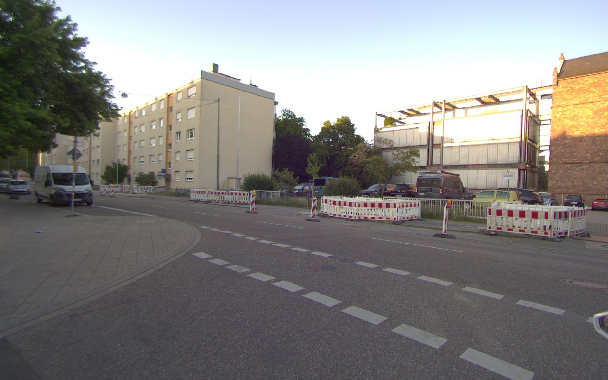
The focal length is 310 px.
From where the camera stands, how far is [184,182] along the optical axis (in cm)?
4357

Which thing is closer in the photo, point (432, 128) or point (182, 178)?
point (182, 178)

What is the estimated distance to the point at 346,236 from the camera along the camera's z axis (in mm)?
9223

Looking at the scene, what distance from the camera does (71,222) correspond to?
1000cm

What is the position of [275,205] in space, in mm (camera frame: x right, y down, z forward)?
(-2260, 939, 23120)

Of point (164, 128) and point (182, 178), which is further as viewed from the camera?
point (164, 128)

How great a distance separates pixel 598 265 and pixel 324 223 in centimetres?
847

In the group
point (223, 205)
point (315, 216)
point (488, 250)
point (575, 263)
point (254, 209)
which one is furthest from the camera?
point (223, 205)

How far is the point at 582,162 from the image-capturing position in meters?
41.6

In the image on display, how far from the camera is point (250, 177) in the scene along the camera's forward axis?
31858mm

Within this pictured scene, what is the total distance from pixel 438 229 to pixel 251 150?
38184mm

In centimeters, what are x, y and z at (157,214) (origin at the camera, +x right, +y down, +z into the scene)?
(-623, 90, 1308)

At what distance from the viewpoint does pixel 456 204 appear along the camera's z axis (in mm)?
17685

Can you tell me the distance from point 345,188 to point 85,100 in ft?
56.8

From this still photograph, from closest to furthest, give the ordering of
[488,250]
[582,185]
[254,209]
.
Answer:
[488,250] < [254,209] < [582,185]

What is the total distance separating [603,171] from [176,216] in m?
51.5

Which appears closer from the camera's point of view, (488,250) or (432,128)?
(488,250)

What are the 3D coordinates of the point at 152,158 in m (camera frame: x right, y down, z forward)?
(-25.94, -5.49, 52.43)

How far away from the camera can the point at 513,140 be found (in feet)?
154

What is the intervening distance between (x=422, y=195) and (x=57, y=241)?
20.6 m

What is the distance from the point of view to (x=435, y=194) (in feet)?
73.4

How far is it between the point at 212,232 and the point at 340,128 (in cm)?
5356

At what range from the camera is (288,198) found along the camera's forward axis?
26.6 metres
